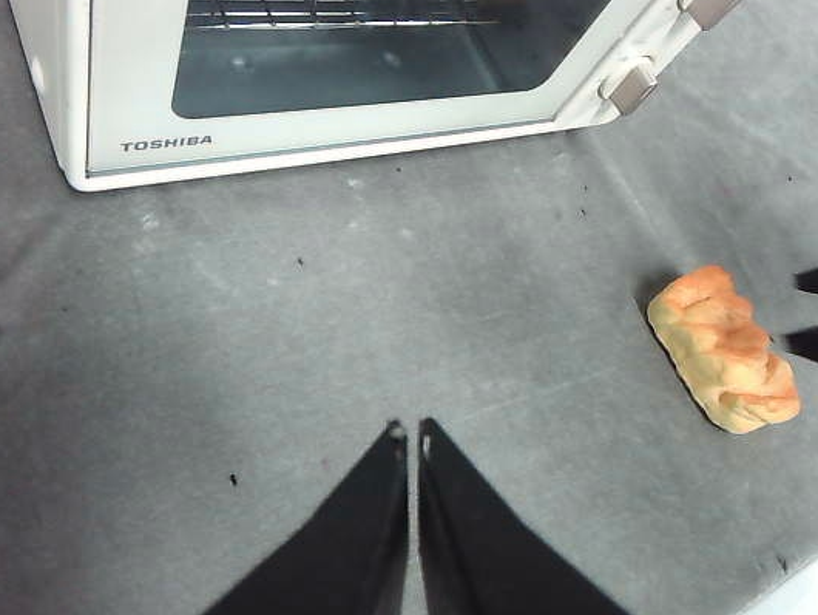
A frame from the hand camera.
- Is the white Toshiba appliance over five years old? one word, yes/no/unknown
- Unknown
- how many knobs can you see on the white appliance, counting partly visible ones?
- Two
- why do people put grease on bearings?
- It cuts friction and wear between the moving parts.
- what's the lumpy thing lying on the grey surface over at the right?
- Bread, real or toy
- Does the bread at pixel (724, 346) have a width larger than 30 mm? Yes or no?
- yes
